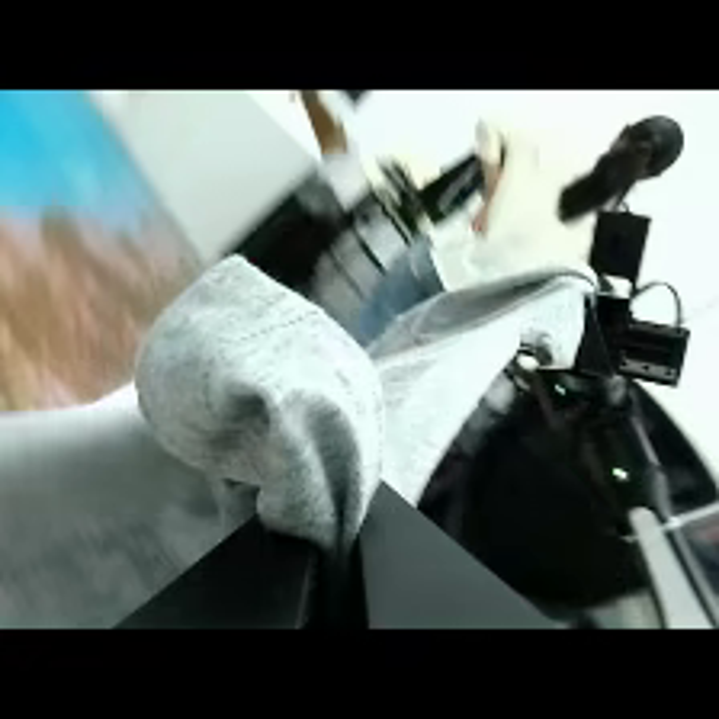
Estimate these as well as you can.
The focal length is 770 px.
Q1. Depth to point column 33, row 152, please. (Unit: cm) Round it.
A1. About 97 cm.

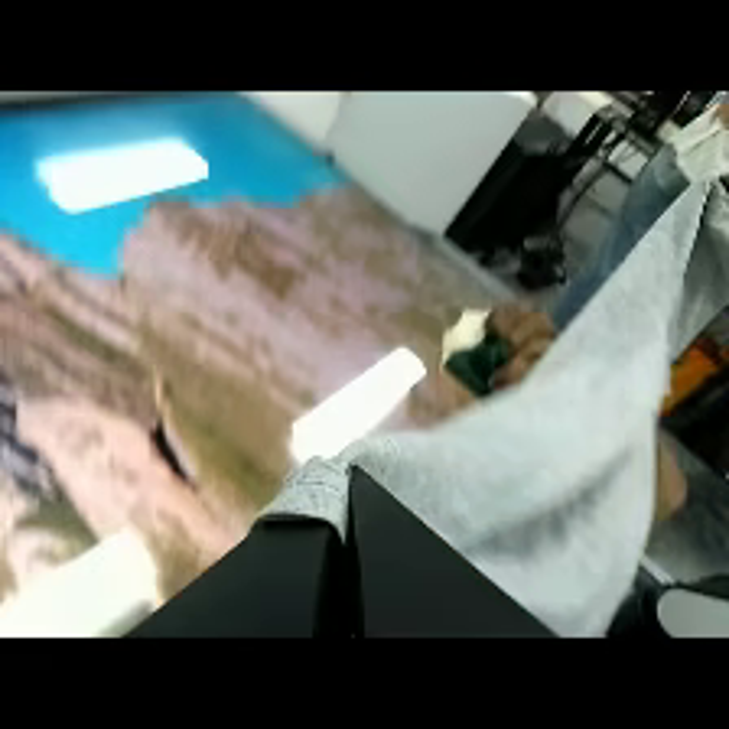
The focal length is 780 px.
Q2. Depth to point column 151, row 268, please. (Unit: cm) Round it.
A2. About 91 cm.

